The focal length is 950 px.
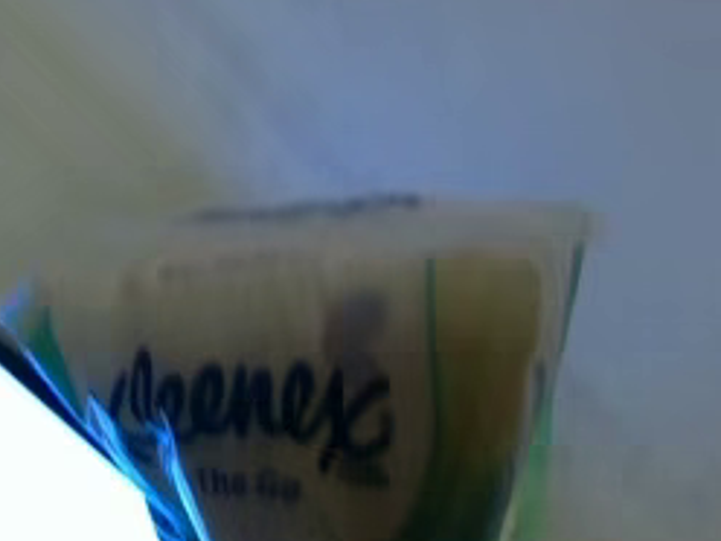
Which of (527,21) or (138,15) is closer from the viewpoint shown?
(527,21)

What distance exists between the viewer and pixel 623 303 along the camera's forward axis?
19.6 cm

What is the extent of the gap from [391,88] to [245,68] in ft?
0.102

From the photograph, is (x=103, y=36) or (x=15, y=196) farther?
(x=15, y=196)

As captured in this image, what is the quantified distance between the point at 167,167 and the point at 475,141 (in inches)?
2.76

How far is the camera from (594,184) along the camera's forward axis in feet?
0.612

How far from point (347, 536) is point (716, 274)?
0.451ft

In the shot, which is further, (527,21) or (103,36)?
(103,36)

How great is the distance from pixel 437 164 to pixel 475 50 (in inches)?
0.96

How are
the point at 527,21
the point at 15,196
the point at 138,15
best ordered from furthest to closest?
the point at 15,196 > the point at 138,15 > the point at 527,21

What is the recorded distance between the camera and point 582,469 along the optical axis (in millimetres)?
216

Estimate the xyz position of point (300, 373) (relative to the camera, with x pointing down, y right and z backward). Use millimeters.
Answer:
(8, -4, -70)

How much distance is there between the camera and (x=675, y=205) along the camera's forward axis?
0.184 meters

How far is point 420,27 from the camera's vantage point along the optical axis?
0.600ft

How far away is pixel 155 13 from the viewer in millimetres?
197

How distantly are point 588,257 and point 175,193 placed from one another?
92mm

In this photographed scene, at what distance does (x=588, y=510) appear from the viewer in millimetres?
220

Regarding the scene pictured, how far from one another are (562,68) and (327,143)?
0.050 metres

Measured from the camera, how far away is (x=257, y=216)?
0.211m

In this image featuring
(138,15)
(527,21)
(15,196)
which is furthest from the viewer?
(15,196)

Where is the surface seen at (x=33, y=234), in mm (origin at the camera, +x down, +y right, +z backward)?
(-9, -81, -232)

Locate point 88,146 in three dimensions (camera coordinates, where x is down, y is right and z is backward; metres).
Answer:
(-0.028, -0.062, -0.216)

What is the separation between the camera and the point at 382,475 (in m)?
0.070
